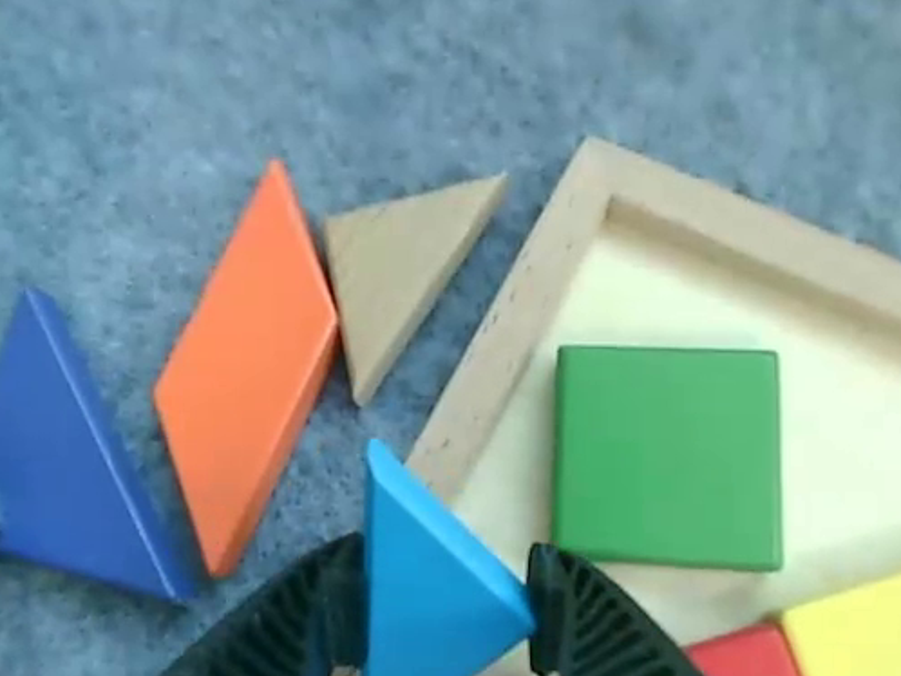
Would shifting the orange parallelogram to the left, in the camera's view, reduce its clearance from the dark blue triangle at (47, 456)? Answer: yes
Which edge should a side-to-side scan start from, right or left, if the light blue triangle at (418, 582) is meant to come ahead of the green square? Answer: left
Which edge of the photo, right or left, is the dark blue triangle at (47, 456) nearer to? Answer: left
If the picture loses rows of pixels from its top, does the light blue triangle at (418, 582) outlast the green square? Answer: yes
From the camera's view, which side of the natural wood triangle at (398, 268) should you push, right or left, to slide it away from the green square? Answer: right
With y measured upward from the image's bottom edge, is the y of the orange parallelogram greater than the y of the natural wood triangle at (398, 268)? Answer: no
